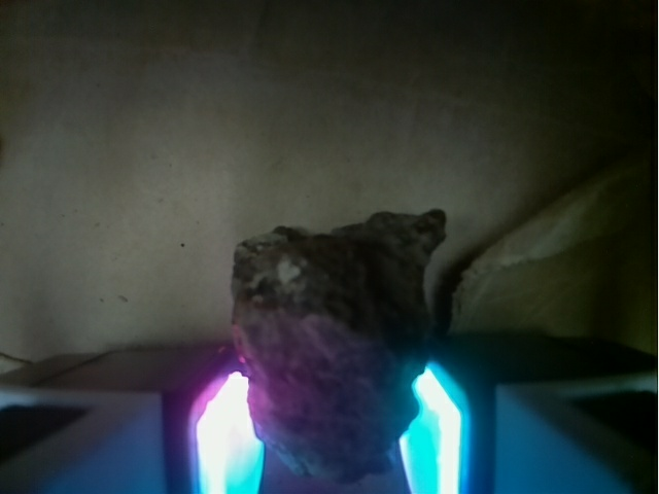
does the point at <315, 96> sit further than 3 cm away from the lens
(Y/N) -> Y
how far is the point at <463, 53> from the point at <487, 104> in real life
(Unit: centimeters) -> The point at <463, 53> lies at a distance from the point at <487, 104> of about 1.2 cm.
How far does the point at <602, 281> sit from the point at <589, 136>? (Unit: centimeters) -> The actual distance between the point at <589, 136> and the point at <602, 281> is close to 3.3 cm.
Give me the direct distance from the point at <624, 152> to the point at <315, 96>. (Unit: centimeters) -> As the crow flies, the point at <624, 152> to the point at <315, 96> is 7.2 cm.
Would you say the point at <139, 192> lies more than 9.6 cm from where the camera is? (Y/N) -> N
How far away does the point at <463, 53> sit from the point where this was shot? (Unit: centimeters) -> From where the picture was taken, the point at <463, 53> is about 6.9 cm away.
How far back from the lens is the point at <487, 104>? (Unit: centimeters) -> From the lens, the point at <487, 104> is about 6.9 cm away.
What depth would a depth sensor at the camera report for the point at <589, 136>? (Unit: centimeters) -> The point at <589, 136> appears at a camera distance of 7.0 cm.
